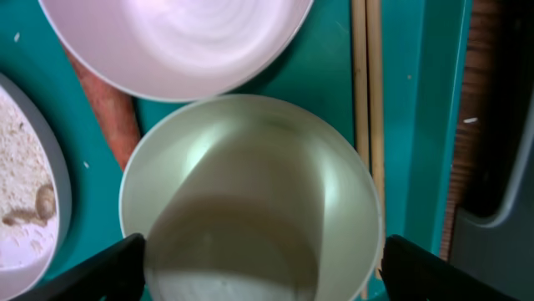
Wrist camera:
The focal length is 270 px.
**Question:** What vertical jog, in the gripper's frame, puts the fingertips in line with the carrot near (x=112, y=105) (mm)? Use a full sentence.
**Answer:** The up/down move of the end effector in its own frame that lines it up with the carrot near (x=112, y=105) is 31mm up.

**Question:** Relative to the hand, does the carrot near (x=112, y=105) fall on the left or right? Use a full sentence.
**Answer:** Relative to the gripper, the carrot near (x=112, y=105) is on the left.

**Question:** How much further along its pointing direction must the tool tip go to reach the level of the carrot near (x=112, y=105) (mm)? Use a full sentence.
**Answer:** Depth-wise, along the approach, the carrot near (x=112, y=105) lies in front of the fingers by 72mm.

